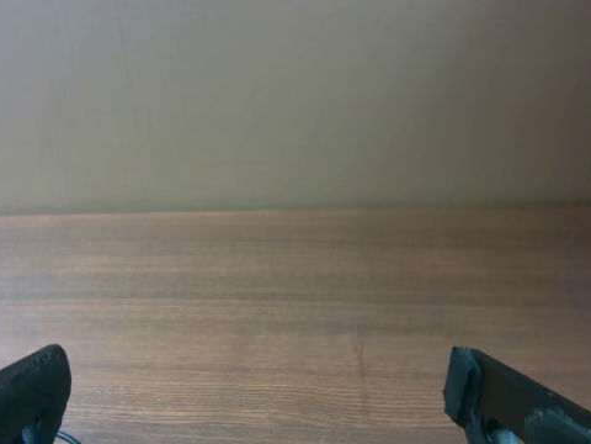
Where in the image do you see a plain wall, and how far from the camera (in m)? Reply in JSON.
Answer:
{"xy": [269, 99], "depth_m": 0.573}

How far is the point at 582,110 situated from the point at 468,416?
650 mm

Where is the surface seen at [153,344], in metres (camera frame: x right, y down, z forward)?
(-0.132, 0.114, 0.361)

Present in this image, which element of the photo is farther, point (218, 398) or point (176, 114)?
point (176, 114)

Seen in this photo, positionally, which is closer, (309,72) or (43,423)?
(43,423)

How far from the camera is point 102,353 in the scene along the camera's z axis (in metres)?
0.350

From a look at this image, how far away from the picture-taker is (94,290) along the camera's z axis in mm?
437

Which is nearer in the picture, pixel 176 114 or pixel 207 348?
pixel 207 348

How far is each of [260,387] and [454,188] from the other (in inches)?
18.10

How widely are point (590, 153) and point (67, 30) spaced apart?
772mm

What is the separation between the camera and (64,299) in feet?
1.386

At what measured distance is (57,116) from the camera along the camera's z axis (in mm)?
573

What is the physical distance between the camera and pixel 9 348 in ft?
1.160

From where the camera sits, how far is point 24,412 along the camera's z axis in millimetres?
73

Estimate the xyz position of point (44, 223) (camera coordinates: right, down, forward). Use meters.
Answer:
(-0.394, 0.003, 0.597)

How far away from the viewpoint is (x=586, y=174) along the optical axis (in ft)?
2.077

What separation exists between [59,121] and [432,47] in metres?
0.548

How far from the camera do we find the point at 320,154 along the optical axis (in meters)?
0.611
